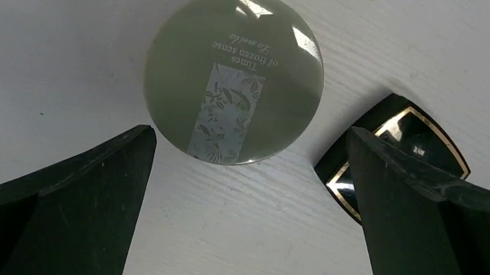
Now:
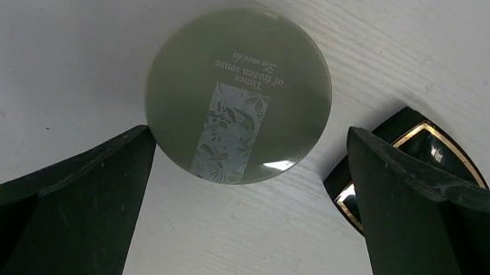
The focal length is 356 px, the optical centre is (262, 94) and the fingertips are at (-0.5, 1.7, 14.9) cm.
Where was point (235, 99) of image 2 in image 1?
[231, 80]
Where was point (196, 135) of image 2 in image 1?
[193, 116]
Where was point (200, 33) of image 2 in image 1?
[198, 15]
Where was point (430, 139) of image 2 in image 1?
[416, 122]
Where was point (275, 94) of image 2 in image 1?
[270, 75]
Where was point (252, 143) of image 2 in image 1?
[247, 124]
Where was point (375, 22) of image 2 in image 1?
[363, 12]
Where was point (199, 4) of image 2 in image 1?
out of view
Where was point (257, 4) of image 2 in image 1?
out of view
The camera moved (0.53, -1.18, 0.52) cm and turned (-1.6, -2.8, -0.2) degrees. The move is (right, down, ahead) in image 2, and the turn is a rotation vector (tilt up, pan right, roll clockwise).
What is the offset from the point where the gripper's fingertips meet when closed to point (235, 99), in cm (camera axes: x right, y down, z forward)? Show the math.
Match in image 1: (231, 80)
Lens distortion: small
With the camera's turn undone = (231, 80) rotated by (1.6, 2.8, 0.2) degrees = (249, 70)
Parallax in y = 70 − 99 = -29 px
Pixels from centre = 70 − 94 = -24 px
Depth = (focal length × move down − pixels from centre × move ahead) ÷ parallax = (356 × (-1.18) − (-24) × 0.52) ÷ (-29) = (-420.08 − (-12.48)) ÷ (-29) = -407.6 ÷ (-29) = 14.1 cm
Right of the camera = (x − centre x) × depth ÷ focal length = (235 − 262) × 14.1 ÷ 356 = -1.1 cm
Down from the camera = (y − centre y) × depth ÷ focal length = (99 − 94) × 14.1 ÷ 356 = 0.2 cm
Offset = (right, down, depth) − fingertips = (-1.1, 0.2, 14.1) − (-0.5, 1.7, 14.9) = (-0.6, -1.5, -0.8) cm
Between the fingers? maybe
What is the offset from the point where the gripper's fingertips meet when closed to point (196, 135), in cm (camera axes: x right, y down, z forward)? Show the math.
Match in image 1: (193, 116)
Lens distortion: small
With the camera's turn undone = (193, 116) rotated by (1.6, 2.8, 0.2) degrees = (211, 106)
Parallax in y = 106 − 135 = -29 px
Pixels from centre = 106 − 94 = 12 px
Depth = (focal length × move down − pixels from centre × move ahead) ÷ parallax = (356 × (-1.18) − 12 × 0.52) ÷ (-29) = (-420.08 − 6.24) ÷ (-29) = -426.32 ÷ (-29) = 14.7 cm
Right of the camera = (x − centre x) × depth ÷ focal length = (196 − 262) × 14.7 ÷ 356 = -2.7 cm
Down from the camera = (y − centre y) × depth ÷ focal length = (135 − 94) × 14.7 ÷ 356 = 1.7 cm
Offset = (right, down, depth) − fingertips = (-2.7, 1.7, 14.7) − (-0.5, 1.7, 14.9) = (-2.2, 0.0, -0.2) cm
Between the fingers? maybe
